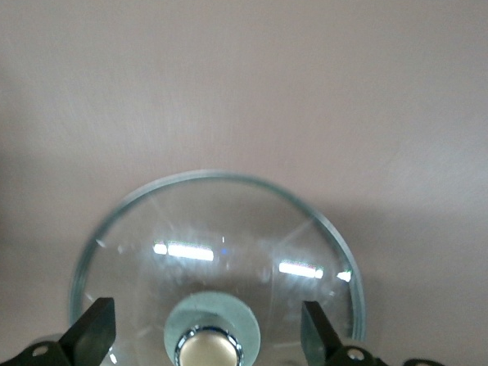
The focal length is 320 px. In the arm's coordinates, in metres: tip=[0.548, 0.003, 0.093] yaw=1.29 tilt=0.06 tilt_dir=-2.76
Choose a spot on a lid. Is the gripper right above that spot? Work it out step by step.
Lid: pixel (208, 259)
Spot straight below the gripper: (220, 268)
Error right in the picture ≈ -0.010 m
Error up in the picture ≈ 0.009 m
Picture right, in the arm's axes = (cos(yaw), sin(yaw)) = (cos(1.29), sin(1.29)) = (0.277, 0.961)
Picture up, in the arm's axes = (-sin(yaw), cos(yaw)) = (-0.961, 0.277)
Move = error right × picture right + error up × picture up = -0.010 × (0.277, 0.961) + 0.009 × (-0.961, 0.277) = (-0.011, -0.007) m
Goal = tip + move = (0.548, 0.003) + (-0.011, -0.007) = (0.537, -0.004) m
Length of the move = √((-0.011)² + (-0.007)²) = 0.013 m
Lined up (within 0.02 m)? 0.013 < 0.02, so yes
